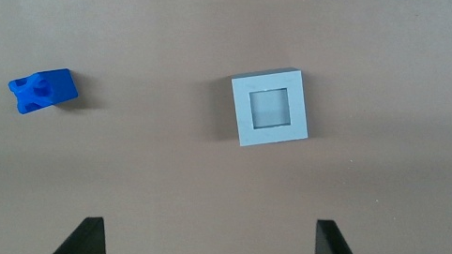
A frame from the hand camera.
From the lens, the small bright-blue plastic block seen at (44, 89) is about 47.3 cm away.
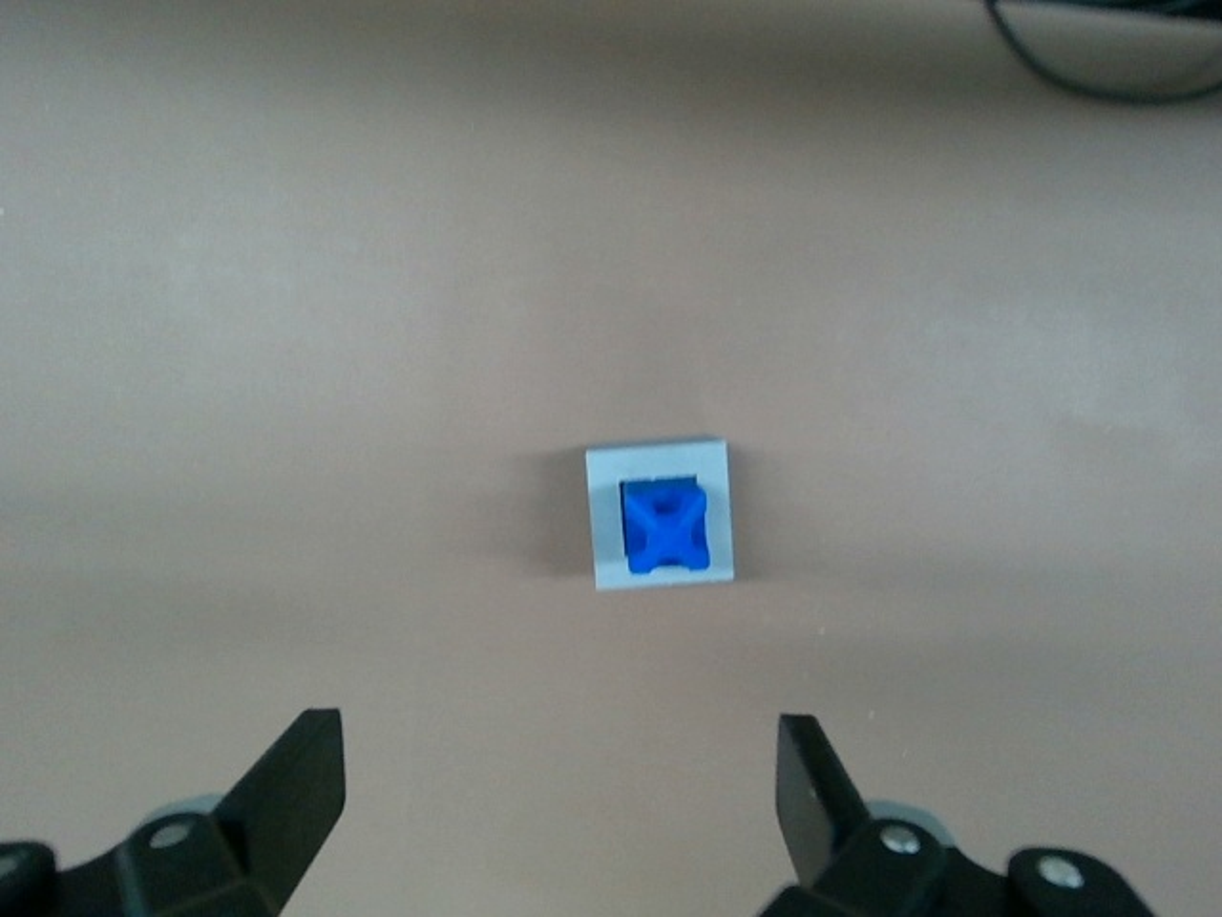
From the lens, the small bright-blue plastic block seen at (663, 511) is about 40.7 cm away.
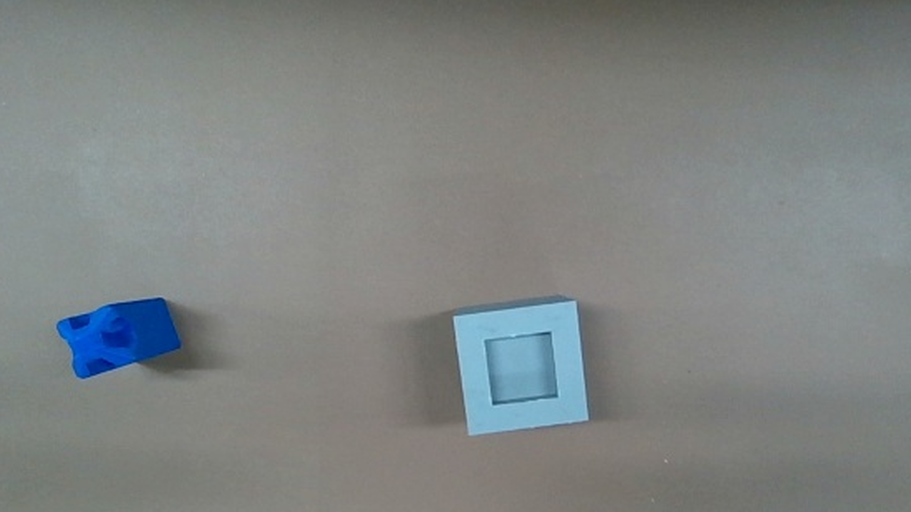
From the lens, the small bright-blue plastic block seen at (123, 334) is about 47.4 cm away.
